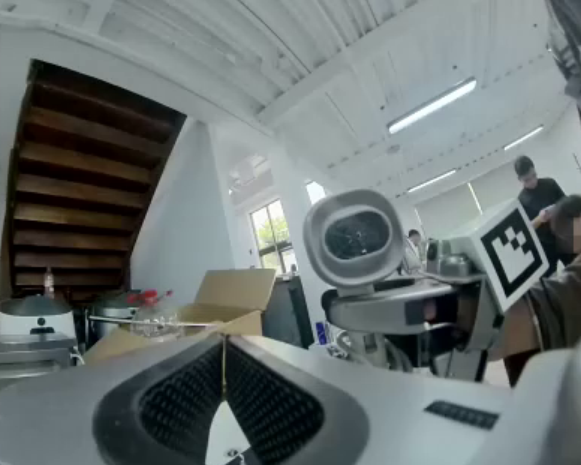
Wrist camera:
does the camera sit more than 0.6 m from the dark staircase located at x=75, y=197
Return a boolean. true
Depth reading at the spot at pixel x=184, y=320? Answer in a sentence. It's 1.31 m away.
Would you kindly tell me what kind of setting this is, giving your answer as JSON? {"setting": "indoor room with white walls and a white ceiling"}
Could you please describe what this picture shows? A wide-angle view from a robot's wrist or hand-held gripper shows a white-walled room with a staircase, an open cardboard box, some grey equipment with a black-and-white marker, and a few people on the right.
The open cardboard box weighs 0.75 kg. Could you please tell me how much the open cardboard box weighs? The open cardboard box weighs 0.75 kg.
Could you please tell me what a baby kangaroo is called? A joey
